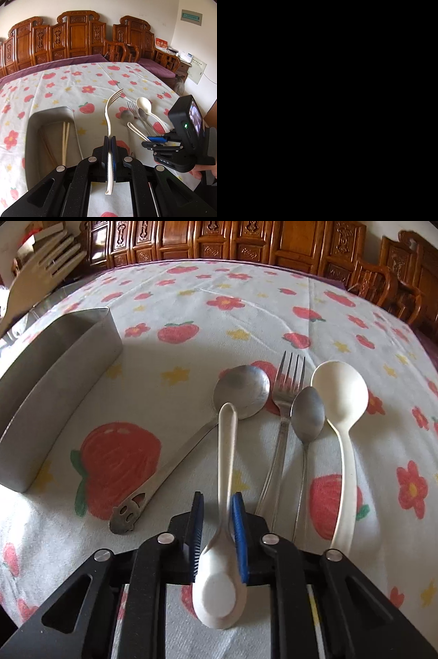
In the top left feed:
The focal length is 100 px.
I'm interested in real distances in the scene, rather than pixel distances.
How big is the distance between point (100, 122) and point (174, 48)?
2136 millimetres

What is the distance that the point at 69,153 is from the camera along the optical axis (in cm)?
20.9

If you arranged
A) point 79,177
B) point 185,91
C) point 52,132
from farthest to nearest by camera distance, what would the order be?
1. point 185,91
2. point 52,132
3. point 79,177

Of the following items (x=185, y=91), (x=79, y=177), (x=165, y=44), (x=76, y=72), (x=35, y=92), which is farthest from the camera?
(x=185, y=91)

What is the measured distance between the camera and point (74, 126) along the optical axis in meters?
0.261

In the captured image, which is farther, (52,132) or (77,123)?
(77,123)

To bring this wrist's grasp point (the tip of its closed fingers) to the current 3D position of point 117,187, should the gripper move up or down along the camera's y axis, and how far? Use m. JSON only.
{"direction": "down", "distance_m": 0.120}

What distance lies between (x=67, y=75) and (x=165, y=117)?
482 millimetres

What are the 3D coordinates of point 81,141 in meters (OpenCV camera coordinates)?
(-0.066, 0.081, 0.237)

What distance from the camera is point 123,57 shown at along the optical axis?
0.776m

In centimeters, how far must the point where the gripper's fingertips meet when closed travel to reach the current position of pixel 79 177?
7.7

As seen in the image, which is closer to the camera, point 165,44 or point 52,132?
point 52,132

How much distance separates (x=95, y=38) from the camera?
3.454ft

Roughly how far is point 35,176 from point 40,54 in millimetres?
1282

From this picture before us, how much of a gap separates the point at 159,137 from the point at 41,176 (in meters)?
0.293

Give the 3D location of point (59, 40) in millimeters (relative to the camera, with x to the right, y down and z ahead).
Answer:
(-575, -808, 916)

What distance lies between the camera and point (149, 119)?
0.313 meters

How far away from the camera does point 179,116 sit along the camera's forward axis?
0.113m

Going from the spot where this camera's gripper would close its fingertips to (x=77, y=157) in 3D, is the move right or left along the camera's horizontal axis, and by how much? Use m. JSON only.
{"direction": "left", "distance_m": 0.073}

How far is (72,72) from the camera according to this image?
20.04 inches

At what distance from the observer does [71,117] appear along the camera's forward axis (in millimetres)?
258

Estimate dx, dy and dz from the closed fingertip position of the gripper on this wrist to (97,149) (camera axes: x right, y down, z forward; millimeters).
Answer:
(-12, -1, -34)

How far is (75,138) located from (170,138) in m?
0.233

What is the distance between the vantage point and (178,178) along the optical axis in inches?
6.76

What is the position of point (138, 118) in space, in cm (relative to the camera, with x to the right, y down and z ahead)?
(9.5, 3.0, 31.0)

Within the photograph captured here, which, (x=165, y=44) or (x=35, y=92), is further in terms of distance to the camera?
(x=165, y=44)

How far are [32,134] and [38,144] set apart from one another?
3.1 cm
